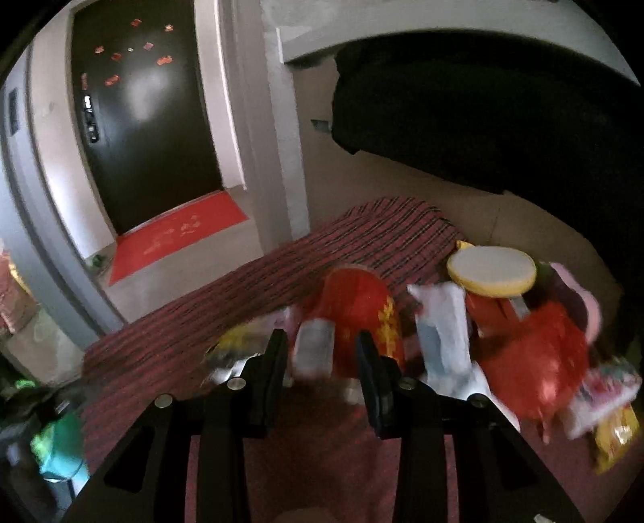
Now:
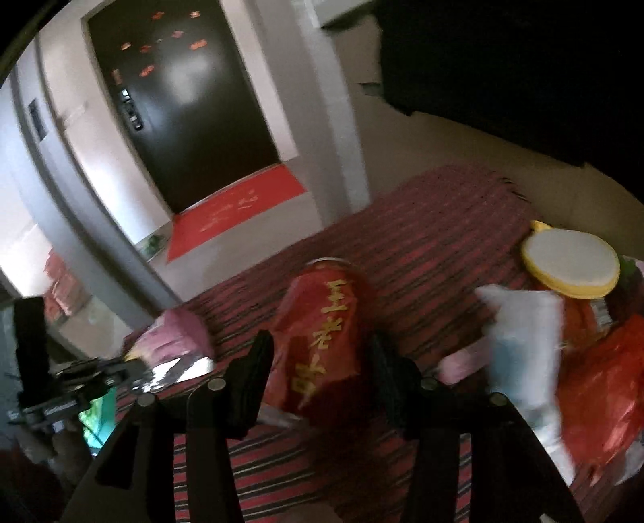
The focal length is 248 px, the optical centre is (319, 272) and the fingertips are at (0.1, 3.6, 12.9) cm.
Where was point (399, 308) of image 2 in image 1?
[342, 315]
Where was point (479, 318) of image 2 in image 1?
[411, 317]
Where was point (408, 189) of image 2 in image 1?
[347, 217]
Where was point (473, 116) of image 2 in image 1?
[408, 156]
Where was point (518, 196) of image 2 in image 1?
[444, 221]
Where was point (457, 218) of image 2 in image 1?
[391, 240]
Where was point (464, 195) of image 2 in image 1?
[397, 222]
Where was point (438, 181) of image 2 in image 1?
[375, 210]
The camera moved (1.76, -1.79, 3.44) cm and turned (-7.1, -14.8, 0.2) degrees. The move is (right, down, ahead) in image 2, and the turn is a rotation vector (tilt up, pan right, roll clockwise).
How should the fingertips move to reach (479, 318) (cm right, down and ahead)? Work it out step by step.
Match in image 1: (411, 317)
Lens distortion: too large to triangulate
Depth by eye ≈ 15.6 cm
Right of the camera ≈ 11.9 cm
Down from the camera ≈ 3.4 cm
Offset = (right, down, depth) - fingertips = (11.9, 3.4, 15.6) - (0.1, 3.6, 12.9) = (11.8, -0.2, 2.7) cm
Would the fingertips close on that exact spot? no
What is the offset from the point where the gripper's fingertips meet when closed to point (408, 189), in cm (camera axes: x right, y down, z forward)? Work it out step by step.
Match in image 1: (347, 217)
Lens distortion: too large to triangulate
Depth by eye ≈ 27.4 cm
Right of the camera ≈ 10.7 cm
Down from the camera ≈ -10.1 cm
Offset = (right, down, depth) - fingertips = (10.7, -10.1, 27.4) - (0.1, 3.6, 12.9) = (10.6, -13.7, 14.5) cm
Would the fingertips close on that exact spot? no
